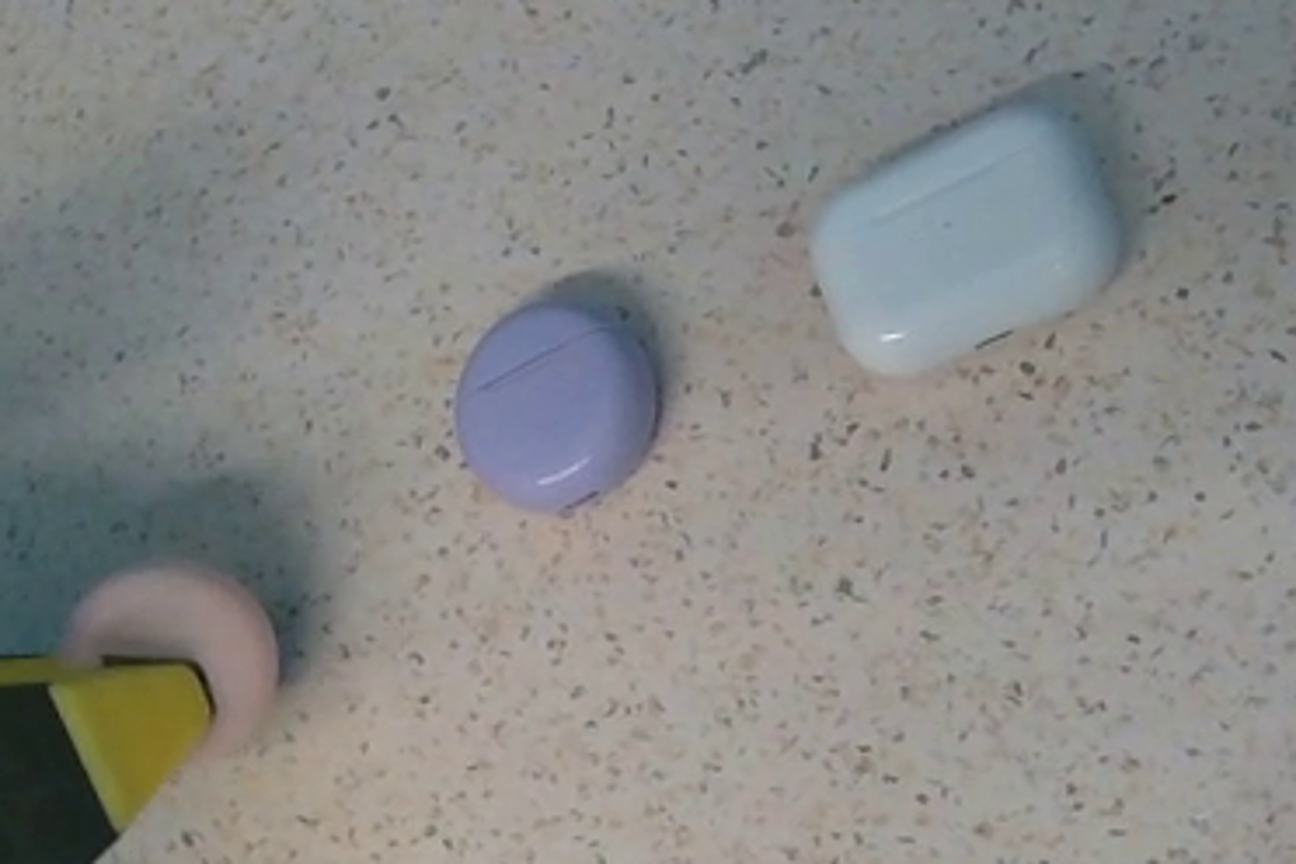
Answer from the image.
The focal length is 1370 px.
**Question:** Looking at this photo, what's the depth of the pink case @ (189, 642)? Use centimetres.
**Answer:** Seen from the camera, the pink case @ (189, 642) lies at a depth of 31.7 centimetres.

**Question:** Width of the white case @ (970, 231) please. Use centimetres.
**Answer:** For the white case @ (970, 231), the width is 6.0 centimetres.

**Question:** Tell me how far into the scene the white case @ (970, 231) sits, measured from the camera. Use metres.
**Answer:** The distance from the camera to the white case @ (970, 231) is 0.270 metres.

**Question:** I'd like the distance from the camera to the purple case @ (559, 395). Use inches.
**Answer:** From where the picture was taken, the purple case @ (559, 395) is about 12.1 inches away.

